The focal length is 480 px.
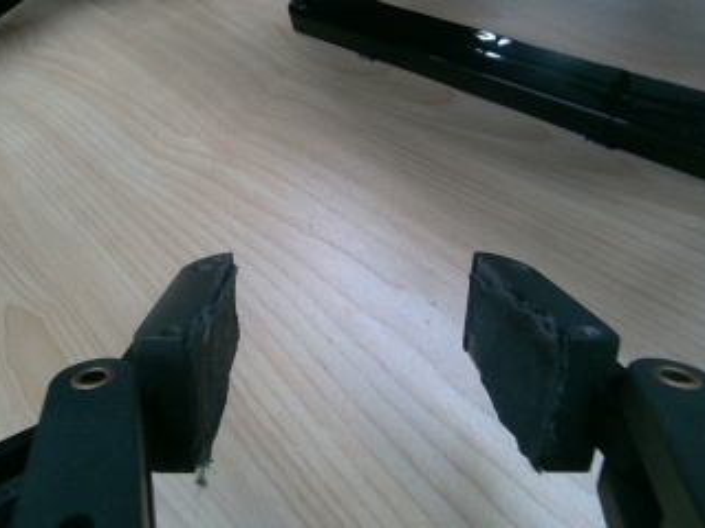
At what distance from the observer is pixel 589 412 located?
75mm

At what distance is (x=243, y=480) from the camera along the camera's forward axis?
6.39 inches

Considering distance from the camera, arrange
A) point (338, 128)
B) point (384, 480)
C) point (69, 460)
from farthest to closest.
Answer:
point (338, 128), point (384, 480), point (69, 460)

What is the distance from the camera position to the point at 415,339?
0.579 ft

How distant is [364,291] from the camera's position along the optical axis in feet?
0.63

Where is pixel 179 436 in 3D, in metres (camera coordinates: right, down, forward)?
(-0.026, 0.026, 0.070)

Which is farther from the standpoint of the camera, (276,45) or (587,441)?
(276,45)

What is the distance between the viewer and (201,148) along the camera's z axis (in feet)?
0.84

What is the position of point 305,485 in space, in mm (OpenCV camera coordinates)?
(-16, 74, 158)

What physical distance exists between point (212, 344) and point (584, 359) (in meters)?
0.06

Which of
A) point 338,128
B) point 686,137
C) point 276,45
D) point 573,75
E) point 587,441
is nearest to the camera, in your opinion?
point 587,441

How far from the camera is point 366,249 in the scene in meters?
0.20

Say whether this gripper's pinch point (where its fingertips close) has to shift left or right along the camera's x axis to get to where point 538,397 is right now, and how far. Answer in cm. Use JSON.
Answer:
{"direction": "right", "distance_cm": 2.9}

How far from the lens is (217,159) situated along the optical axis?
0.25 metres

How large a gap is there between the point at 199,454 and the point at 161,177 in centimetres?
21.0

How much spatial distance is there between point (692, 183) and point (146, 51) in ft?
1.06

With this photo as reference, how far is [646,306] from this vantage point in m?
0.17

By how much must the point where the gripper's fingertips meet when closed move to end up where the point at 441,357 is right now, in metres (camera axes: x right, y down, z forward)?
(0.031, 0.026, 0.058)

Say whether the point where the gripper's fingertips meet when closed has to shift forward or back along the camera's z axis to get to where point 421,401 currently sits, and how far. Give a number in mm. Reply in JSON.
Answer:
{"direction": "forward", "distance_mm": 52}

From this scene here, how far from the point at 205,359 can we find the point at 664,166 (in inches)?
7.62

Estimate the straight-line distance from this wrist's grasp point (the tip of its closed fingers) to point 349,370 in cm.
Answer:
7.0

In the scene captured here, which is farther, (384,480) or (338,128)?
(338,128)

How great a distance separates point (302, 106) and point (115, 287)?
0.438 ft

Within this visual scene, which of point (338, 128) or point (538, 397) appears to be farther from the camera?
point (338, 128)

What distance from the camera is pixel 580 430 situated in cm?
7.6

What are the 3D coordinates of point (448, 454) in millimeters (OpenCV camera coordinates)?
(30, 61, 155)

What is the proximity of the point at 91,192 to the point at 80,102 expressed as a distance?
93 millimetres
